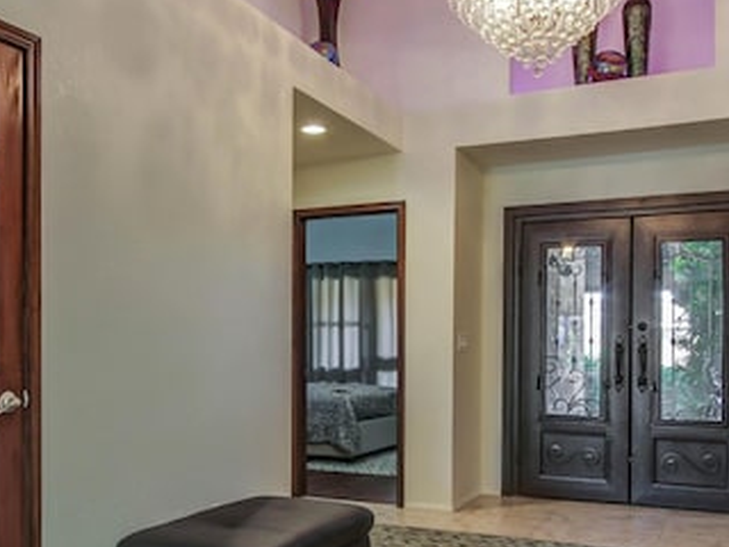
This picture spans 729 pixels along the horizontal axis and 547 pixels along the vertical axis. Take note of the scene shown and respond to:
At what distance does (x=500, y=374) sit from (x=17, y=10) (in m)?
4.28

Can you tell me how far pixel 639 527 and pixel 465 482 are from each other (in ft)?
3.99

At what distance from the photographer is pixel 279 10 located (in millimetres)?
5410

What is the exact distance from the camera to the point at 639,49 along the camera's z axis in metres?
5.33

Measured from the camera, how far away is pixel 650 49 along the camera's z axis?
5.90 meters

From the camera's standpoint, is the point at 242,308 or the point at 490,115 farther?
the point at 490,115

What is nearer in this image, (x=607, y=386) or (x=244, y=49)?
(x=244, y=49)

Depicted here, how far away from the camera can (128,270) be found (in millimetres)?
3021

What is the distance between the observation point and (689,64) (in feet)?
19.2

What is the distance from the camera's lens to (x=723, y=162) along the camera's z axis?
5.50m

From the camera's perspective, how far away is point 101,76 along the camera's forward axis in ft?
9.71

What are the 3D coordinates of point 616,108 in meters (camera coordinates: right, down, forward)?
(1.54, -1.00, 5.04)

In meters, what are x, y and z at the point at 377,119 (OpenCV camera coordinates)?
(0.07, -0.97, 5.16)

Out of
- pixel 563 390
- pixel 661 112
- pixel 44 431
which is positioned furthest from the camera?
pixel 563 390

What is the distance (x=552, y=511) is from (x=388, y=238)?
18.5ft

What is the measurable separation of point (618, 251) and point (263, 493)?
10.7 feet

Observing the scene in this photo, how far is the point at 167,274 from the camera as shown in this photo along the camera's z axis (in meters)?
3.23

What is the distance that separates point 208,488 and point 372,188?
2845mm

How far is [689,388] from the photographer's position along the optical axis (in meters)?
5.52

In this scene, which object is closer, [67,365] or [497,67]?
[67,365]

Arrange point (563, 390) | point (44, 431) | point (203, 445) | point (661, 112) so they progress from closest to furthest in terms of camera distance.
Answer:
1. point (44, 431)
2. point (203, 445)
3. point (661, 112)
4. point (563, 390)

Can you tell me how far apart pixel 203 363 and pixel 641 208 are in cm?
358

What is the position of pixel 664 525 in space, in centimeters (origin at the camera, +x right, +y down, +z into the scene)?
(190, 161, 495)
